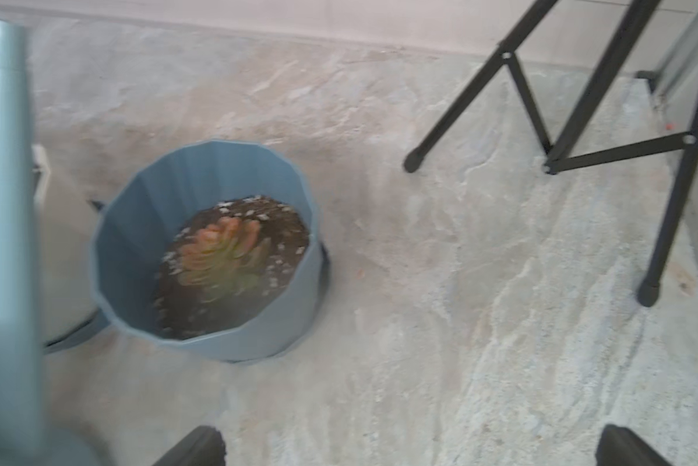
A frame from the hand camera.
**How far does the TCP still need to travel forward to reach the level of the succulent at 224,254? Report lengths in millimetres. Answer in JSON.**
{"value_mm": 182}

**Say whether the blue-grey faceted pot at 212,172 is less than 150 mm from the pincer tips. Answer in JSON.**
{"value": false}

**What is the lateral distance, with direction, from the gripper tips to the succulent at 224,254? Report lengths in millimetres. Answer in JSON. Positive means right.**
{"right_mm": -136}

